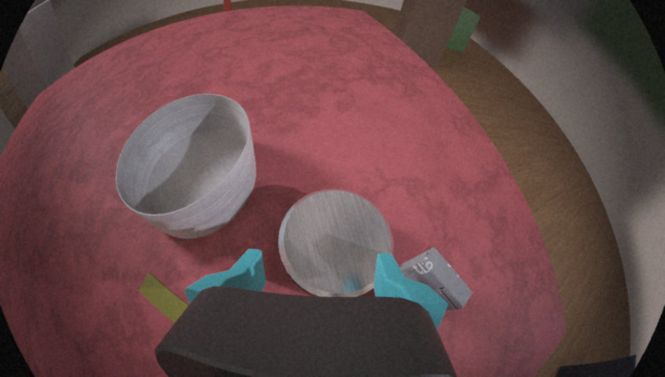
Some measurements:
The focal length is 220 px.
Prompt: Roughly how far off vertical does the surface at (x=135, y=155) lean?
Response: 1 deg.

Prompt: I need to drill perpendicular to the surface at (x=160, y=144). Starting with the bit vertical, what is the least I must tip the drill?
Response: 87 deg.

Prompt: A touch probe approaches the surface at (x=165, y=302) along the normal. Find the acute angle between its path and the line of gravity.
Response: 0 deg.

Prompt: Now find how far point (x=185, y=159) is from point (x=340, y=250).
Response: 190 millimetres.

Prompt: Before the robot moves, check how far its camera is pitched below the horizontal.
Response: 58 deg.

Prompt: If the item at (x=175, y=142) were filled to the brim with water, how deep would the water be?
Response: 52 millimetres.

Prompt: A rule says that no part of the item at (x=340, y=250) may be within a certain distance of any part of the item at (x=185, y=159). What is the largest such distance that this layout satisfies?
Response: 44 millimetres.

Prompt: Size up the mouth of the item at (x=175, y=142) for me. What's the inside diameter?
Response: 132 millimetres.

